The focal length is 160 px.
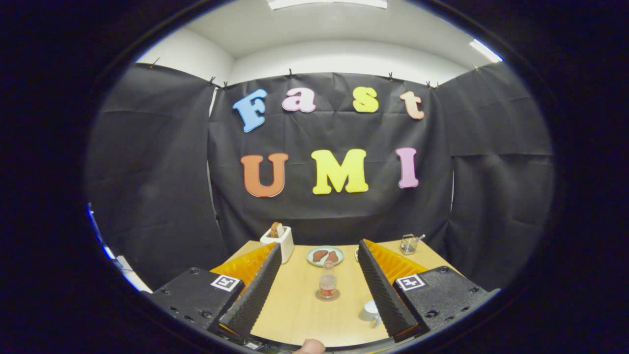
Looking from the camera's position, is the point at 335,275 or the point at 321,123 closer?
the point at 335,275

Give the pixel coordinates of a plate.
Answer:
(322, 260)

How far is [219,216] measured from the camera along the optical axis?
101.3 centimetres

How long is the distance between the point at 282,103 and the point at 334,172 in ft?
2.251

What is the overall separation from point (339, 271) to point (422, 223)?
0.788 m

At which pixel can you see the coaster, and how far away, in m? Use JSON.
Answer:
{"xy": [335, 296], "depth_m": 0.467}

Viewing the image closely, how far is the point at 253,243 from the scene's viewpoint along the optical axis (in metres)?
0.973

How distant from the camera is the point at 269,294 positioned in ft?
1.504

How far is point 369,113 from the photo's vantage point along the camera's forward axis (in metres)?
1.005

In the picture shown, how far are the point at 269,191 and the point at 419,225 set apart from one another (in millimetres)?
1119

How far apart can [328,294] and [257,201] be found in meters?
0.782

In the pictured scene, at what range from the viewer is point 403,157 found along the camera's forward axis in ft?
3.266

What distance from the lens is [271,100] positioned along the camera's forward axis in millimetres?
998

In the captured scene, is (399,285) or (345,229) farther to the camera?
(345,229)

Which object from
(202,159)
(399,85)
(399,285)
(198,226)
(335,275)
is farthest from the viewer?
(399,85)

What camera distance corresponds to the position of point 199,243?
774 mm

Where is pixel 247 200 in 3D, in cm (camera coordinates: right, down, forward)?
(-48.4, 13.6, 100.7)

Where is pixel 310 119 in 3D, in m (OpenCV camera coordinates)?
(-0.060, -0.489, 1.003)

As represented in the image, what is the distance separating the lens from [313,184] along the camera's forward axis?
1005mm

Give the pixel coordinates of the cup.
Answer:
[369,310]
